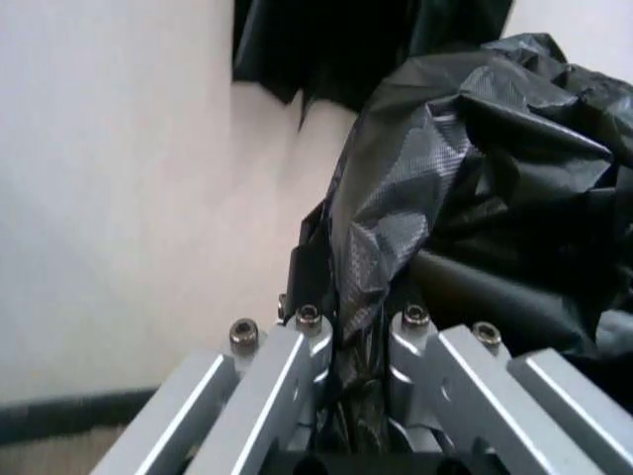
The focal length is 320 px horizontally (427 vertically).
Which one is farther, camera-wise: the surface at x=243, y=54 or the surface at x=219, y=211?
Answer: The surface at x=219, y=211
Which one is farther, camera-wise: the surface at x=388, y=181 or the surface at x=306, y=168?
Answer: The surface at x=306, y=168
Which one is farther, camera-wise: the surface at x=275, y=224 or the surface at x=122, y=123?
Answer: The surface at x=275, y=224
